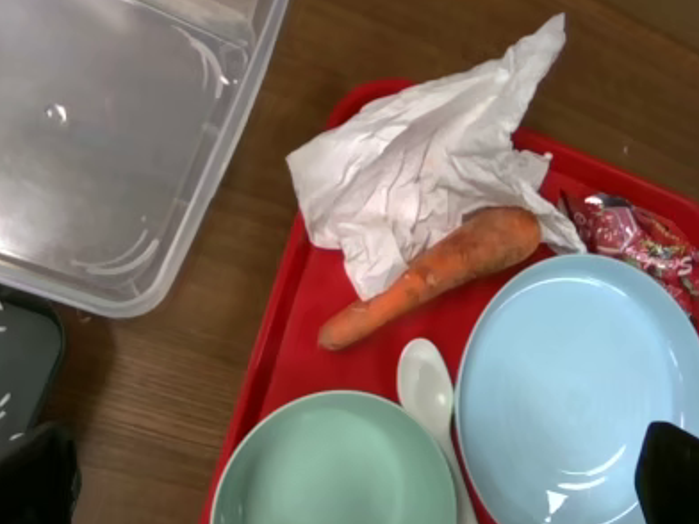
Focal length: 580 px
Comparing point (519, 409) and point (658, 131), the more distant object is point (658, 131).
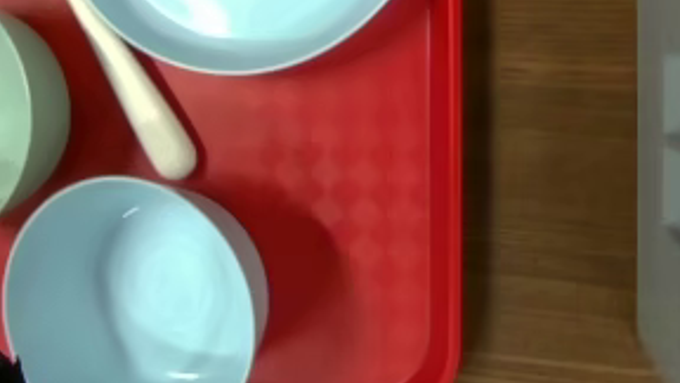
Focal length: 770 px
Comparing point (596, 202) and point (655, 91), the more distant object is point (596, 202).
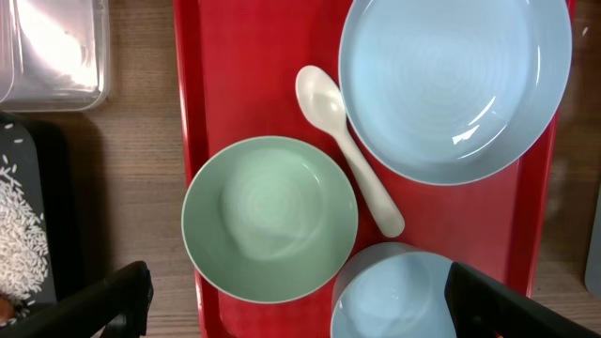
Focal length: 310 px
Comparing point (26, 271) and point (44, 186), the more distant object is point (26, 271).
